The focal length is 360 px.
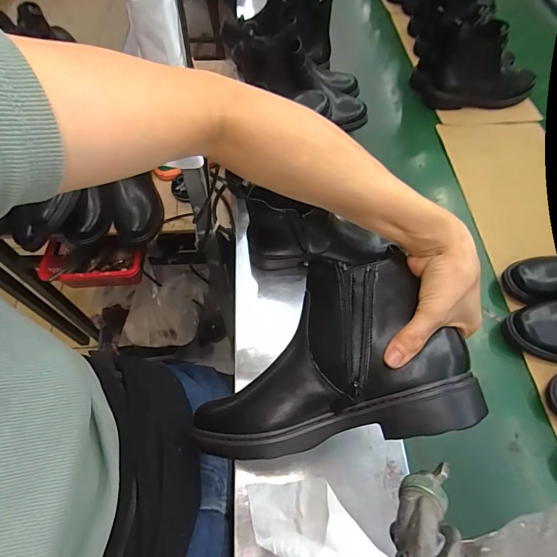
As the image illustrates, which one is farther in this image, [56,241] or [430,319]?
[56,241]

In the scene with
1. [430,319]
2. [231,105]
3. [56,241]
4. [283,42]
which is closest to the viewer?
[231,105]

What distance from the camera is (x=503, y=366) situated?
582 millimetres

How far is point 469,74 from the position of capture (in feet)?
2.654

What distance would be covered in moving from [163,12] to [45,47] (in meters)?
0.228

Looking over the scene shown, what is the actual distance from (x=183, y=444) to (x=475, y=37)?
0.920 metres

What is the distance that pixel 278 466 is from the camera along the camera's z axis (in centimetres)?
55.2

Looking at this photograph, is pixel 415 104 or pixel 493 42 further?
pixel 415 104

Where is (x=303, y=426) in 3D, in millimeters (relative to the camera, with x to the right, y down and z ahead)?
(22, 127, 314)

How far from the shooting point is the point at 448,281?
289 millimetres

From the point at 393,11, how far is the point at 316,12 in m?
0.470

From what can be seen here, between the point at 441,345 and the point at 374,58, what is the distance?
1112 millimetres

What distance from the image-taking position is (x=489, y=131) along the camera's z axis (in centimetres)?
83.0

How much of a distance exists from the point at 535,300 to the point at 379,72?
832 millimetres

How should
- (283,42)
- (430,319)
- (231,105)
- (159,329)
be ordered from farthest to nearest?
(159,329), (283,42), (430,319), (231,105)

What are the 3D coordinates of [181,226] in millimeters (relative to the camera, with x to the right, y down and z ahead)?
(-199, -106, 747)

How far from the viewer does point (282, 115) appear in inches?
10.37

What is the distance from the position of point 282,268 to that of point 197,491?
35.7cm

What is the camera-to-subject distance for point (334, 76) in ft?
2.658

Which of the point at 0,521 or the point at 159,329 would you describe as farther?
the point at 159,329

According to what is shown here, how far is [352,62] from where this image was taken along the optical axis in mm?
1160

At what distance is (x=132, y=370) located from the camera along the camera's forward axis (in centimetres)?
39.1

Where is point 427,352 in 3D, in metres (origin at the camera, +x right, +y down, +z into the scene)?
(0.127, 0.063, 0.309)
